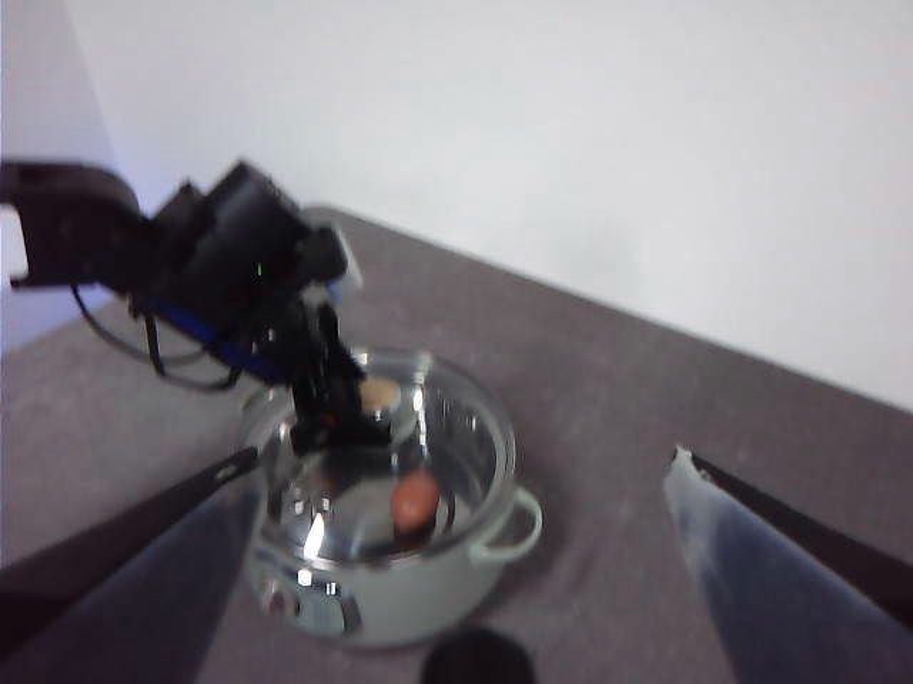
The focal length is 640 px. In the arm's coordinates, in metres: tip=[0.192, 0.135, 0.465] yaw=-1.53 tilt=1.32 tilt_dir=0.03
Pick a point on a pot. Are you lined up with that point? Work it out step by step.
Pot: pixel (331, 566)
Going straight down, the gripper lands: below the image
Gap right in the image ≈ -0.073 m
Gap up in the image ≈ 0.187 m
Image right, in the arm's axes = (cos(yaw), sin(yaw)) = (cos(-1.53), sin(-1.53)) = (0.041, -0.999)
Image up, in the arm's axes = (-sin(yaw), cos(yaw)) = (0.999, 0.041)
Move = gap right · image right + gap up · image up = -0.073 · (0.041, -0.999) + 0.187 · (0.999, 0.041) = (0.184, 0.081) m
Target = tip + move = (0.192, 0.135) + (0.184, 0.081) = (0.376, 0.216) m
Length of the move = √(0.184² + 0.081²) = 0.201 m
Lined up (within 0.02 m)? 0.201 ≥ 0.02, so no
